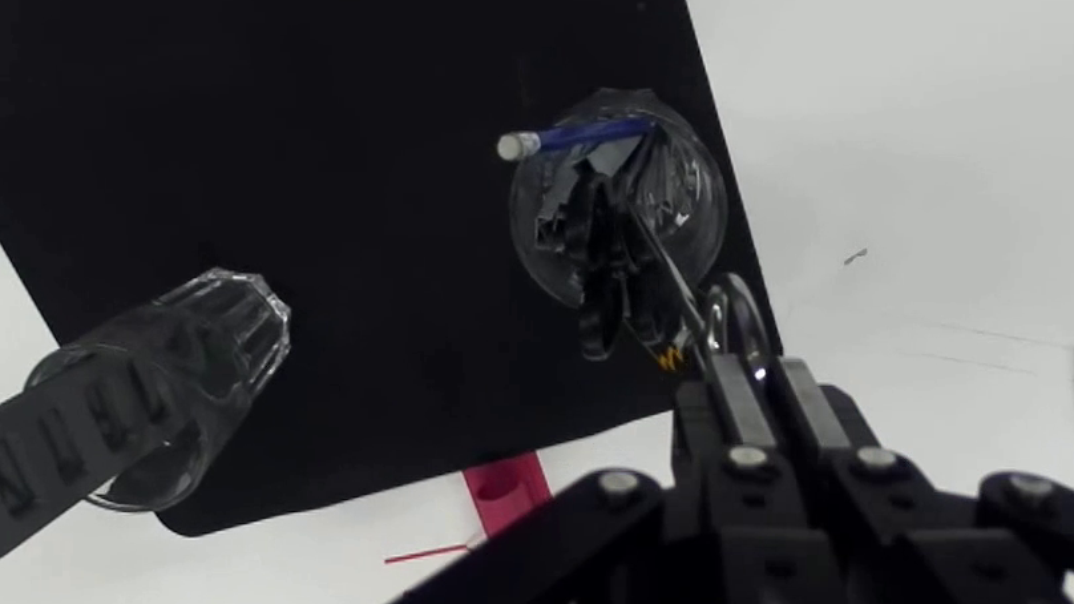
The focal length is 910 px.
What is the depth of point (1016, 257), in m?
0.446
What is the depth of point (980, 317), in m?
0.459
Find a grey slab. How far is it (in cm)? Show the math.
Pixel: (43, 458)
Edges: (9, 400), (78, 502)
Size in pixels = √((78 − 9)² + (502 − 400)²) = 123 px
True size ≈ 5.0 cm
Distance = focal length × true size / size in pixels = 910 × 5.0 / 123 = 37.0 cm
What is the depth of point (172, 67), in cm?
44.0
